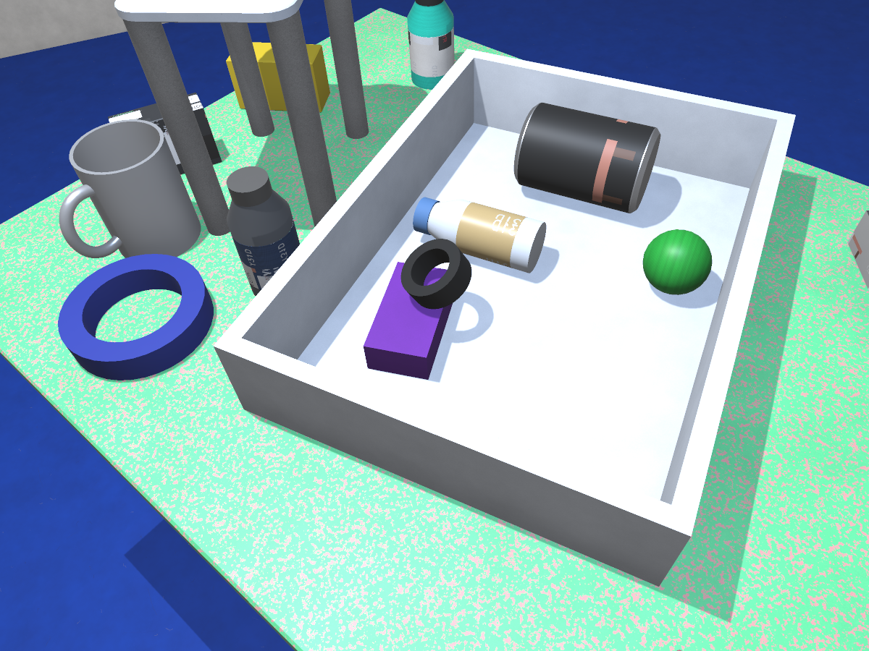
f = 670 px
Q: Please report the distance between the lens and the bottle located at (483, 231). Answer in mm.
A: 538 millimeters
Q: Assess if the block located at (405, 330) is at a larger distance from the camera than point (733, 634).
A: yes
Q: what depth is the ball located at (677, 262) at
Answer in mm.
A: 500 millimeters
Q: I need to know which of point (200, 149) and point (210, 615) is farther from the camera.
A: point (210, 615)
